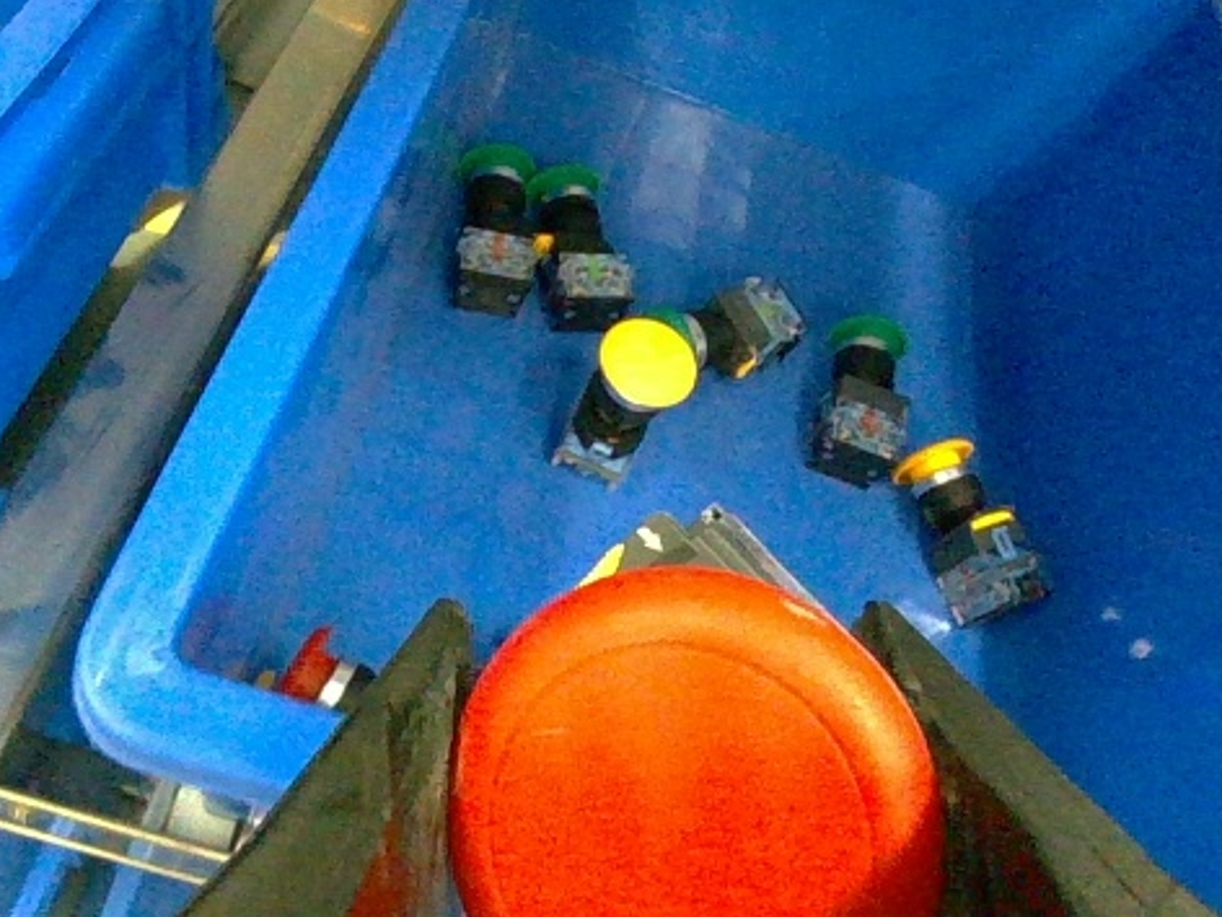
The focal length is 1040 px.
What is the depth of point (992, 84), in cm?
55.6
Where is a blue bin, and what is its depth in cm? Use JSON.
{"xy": [164, 648], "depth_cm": 18.7}
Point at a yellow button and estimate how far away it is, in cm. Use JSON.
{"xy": [648, 366], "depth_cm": 40.5}
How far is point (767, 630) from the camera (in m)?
0.076
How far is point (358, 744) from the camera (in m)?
0.073
